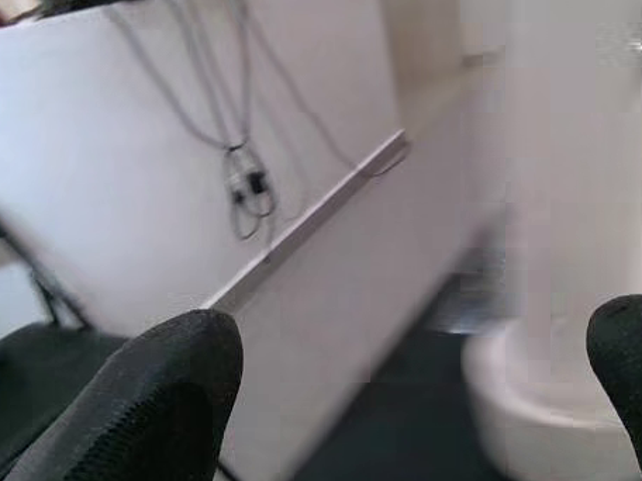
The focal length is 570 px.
> Checking: how far is the point at (x=190, y=383) from my camera right now?
(1) 3 in
(2) 1 in
(3) 5 in
(4) 2 in
1
> Depth reading at the point at (x=161, y=372)?
(1) 3 in
(2) 1 in
1
> Find the distance between the point at (x=31, y=258) and the camera.
(1) 11 in
(2) 43 in
(3) 27 in
(4) 17 in
2
> Judging from the image, how far is the point at (x=197, y=445) from the point at (x=31, y=258)?
(1) 44 in
(2) 93 in
(3) 21 in
1
